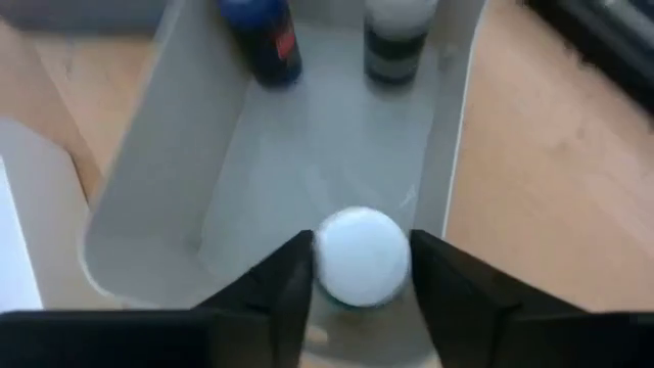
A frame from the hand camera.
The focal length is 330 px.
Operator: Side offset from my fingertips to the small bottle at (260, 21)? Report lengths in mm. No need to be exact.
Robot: left: 43mm
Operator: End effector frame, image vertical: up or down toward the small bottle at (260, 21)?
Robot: up
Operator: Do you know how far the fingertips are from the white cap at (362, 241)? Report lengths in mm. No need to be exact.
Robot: 16mm
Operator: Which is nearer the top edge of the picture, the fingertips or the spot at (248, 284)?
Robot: the fingertips
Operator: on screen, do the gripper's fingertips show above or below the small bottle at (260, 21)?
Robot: below
